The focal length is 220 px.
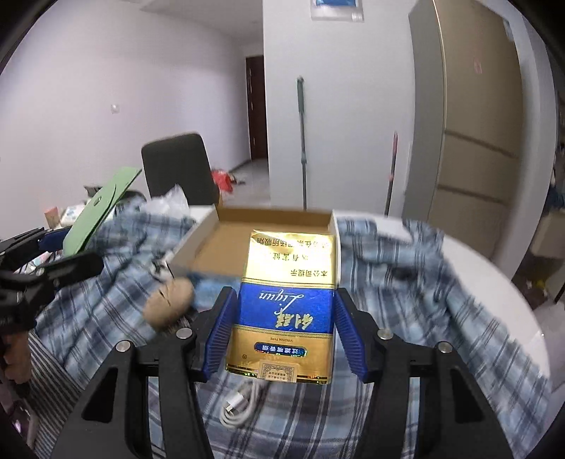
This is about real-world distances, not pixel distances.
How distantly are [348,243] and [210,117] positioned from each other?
3.017 meters

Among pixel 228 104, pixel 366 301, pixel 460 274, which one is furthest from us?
pixel 228 104

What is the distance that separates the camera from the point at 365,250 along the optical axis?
338 mm

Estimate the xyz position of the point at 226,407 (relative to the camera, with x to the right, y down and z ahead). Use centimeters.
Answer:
(-5.0, 15.5, 14.6)

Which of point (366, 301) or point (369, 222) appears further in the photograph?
point (369, 222)

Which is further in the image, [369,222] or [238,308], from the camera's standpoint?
[369,222]

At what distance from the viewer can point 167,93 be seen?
1722 mm

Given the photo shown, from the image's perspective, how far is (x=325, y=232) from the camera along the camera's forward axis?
15.97 inches

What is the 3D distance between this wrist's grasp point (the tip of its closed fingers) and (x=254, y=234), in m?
0.042

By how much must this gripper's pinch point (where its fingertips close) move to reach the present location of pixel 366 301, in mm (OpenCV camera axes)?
(108, 49, 127)

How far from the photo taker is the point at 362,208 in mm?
1416

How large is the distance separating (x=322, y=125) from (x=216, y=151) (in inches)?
86.32

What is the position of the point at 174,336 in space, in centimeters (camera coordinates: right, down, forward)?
(-4.2, 4.0, 7.2)

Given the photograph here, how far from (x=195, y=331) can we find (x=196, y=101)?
2.967 metres

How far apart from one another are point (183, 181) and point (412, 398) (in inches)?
48.16

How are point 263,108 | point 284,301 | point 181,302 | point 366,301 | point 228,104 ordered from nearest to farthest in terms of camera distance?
point 284,301
point 181,302
point 366,301
point 228,104
point 263,108

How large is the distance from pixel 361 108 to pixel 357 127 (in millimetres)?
131

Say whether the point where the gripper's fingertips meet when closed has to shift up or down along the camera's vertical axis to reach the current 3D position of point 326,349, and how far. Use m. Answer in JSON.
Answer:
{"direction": "down", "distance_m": 0.020}

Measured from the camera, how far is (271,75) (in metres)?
1.104

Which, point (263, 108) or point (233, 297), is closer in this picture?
point (233, 297)

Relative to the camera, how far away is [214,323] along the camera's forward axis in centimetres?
8.4

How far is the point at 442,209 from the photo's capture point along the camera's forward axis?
0.806 meters

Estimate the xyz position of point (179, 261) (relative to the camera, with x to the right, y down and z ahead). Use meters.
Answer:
(-0.159, 0.040, 0.310)

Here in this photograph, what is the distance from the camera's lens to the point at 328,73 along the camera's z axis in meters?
1.017

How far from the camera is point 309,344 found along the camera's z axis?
0.099m

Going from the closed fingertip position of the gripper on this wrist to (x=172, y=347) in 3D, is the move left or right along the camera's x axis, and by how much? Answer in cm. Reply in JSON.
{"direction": "left", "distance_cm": 4.1}

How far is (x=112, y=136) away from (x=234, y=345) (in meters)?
2.005
